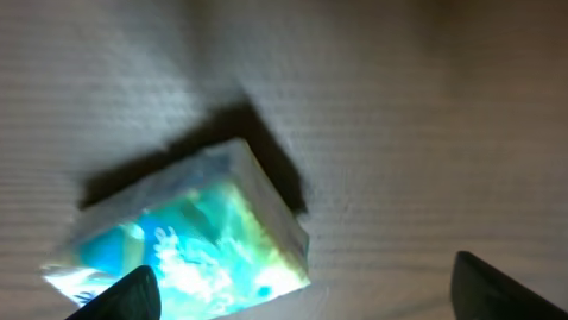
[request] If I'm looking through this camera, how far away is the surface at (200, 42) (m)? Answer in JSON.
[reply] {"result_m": 0.116}
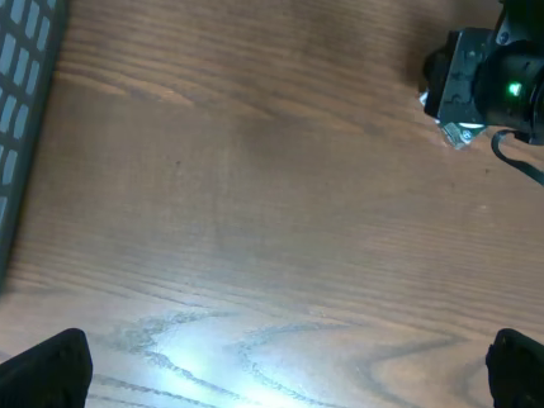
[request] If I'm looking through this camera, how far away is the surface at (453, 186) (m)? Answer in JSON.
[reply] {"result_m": 0.392}
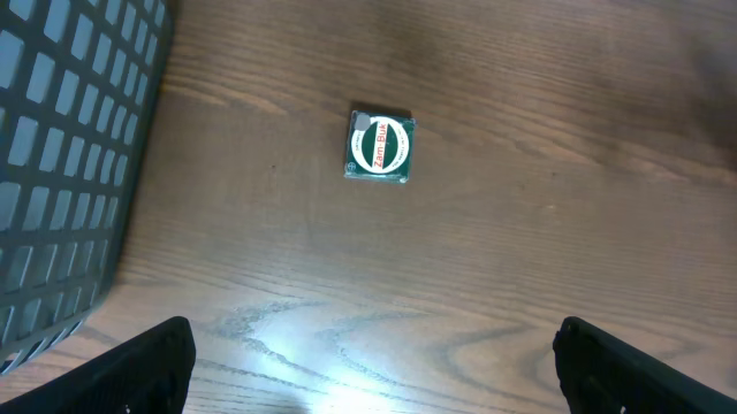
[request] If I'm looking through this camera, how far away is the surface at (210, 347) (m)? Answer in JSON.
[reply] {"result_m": 0.358}
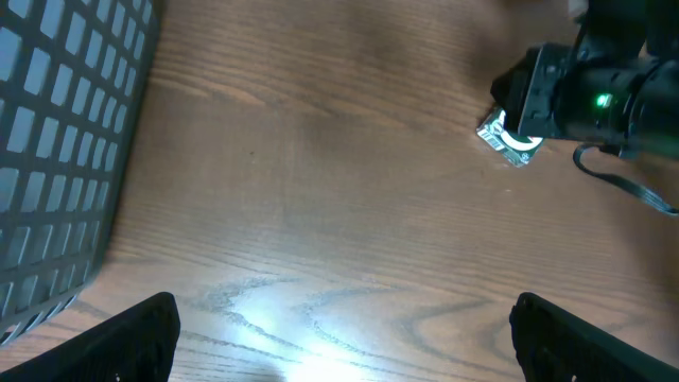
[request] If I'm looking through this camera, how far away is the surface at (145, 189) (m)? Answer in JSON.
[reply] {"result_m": 0.362}
